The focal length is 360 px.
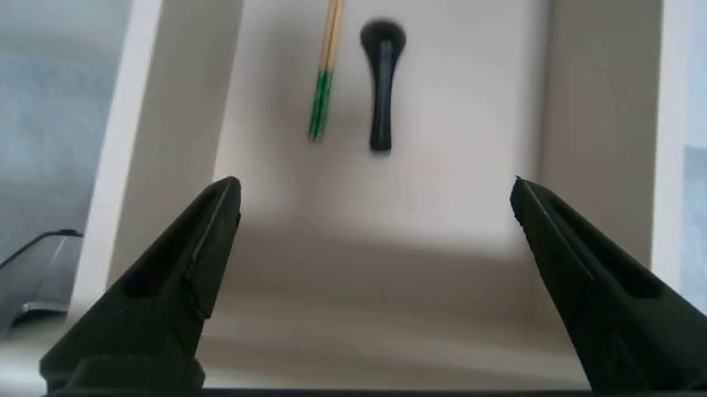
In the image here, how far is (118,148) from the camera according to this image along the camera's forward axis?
0.225 meters

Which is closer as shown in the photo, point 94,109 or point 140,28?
point 140,28

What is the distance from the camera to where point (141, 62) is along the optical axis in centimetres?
22.9

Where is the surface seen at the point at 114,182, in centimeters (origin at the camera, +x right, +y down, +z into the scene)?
(-14.8, -1.1, 22.2)

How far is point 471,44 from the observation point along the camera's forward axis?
31.5 cm

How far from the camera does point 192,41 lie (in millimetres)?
276

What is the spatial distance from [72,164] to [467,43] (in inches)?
32.13

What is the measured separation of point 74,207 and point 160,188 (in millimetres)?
636

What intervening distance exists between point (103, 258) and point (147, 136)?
8.3 cm

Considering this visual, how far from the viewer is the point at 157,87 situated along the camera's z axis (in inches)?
9.51

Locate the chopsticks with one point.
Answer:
(322, 82)

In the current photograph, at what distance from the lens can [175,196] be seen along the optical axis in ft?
0.935

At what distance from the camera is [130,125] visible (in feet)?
0.744

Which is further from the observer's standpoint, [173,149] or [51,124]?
[51,124]

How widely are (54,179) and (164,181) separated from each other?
0.673 m

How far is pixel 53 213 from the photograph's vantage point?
73.0cm

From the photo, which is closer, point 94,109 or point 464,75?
point 464,75

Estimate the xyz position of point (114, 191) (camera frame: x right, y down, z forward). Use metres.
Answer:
(-0.147, -0.006, 0.222)
